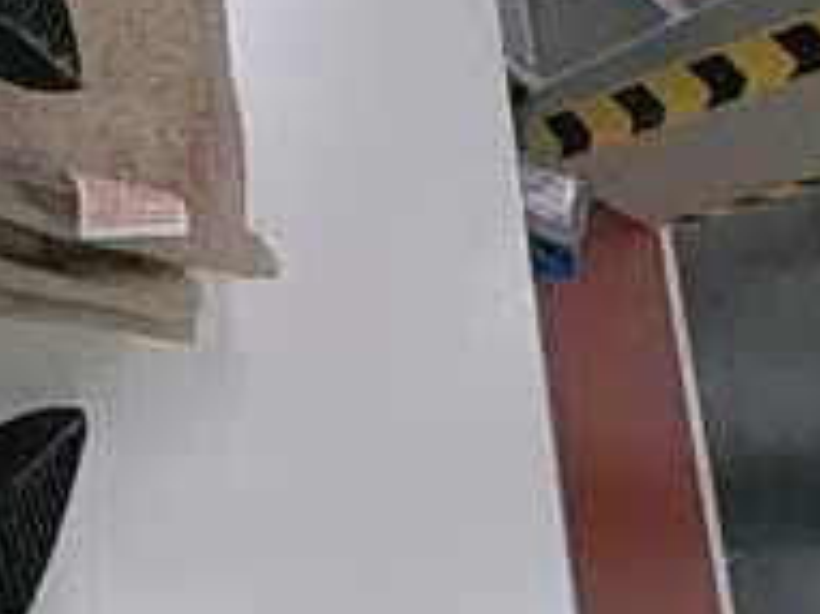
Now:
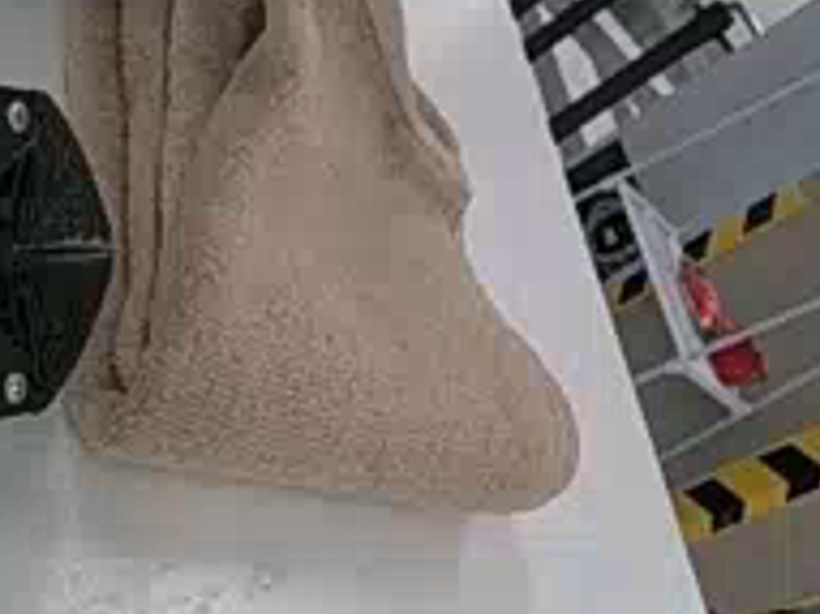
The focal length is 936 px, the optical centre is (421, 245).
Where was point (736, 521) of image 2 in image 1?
[657, 126]
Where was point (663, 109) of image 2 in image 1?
out of view
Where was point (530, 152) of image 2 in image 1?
out of view
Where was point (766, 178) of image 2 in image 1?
out of view
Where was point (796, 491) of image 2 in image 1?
[716, 100]
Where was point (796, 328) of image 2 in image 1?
out of view
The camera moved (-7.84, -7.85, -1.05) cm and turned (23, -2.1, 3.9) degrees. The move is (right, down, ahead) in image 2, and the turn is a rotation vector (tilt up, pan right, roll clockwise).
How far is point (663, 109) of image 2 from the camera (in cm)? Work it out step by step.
In image 1: out of view, so can't triangulate
Depth by eye ≈ 272.6 cm
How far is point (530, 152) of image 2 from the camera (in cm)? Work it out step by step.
In image 1: out of view, so can't triangulate
Depth by eye ≈ 61.8 cm
